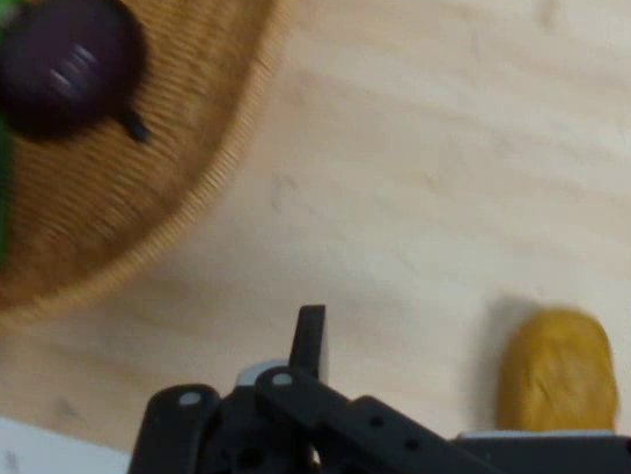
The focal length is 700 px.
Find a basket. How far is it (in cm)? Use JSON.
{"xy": [167, 186], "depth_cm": 39.2}
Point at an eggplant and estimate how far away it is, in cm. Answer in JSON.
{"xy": [68, 65], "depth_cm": 33.4}
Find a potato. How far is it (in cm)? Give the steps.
Position in the image: (558, 372)
Edge pixels: (496, 369), (614, 367)
Span in the image = √((614 − 496)² + (369 − 367)²) = 118 px
Real span ≈ 6.0 cm
Depth = focal length × real span ÷ span in the image = 700 × 6.0 ÷ 118 = 35.6 cm
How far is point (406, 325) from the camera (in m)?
0.384
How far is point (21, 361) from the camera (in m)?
0.370
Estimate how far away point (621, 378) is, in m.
0.385
